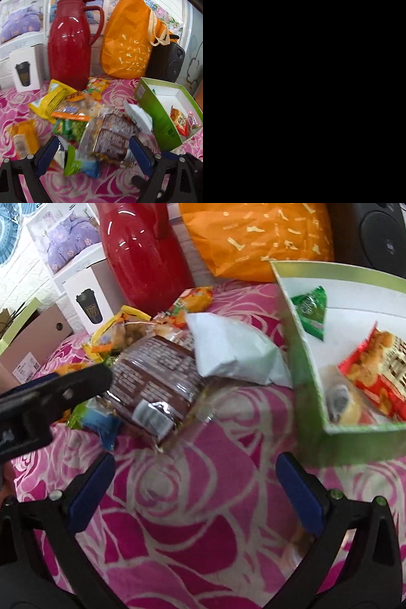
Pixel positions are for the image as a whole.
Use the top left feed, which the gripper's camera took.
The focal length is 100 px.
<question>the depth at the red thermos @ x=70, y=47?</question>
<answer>approx. 211 mm</answer>
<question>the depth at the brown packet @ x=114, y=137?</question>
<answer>approx. 136 mm</answer>
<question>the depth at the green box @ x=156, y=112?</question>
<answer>approx. 205 mm</answer>
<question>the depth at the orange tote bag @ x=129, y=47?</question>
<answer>approx. 280 mm</answer>
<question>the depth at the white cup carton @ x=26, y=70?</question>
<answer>approx. 212 mm</answer>
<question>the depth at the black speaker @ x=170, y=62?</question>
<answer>approx. 282 mm</answer>
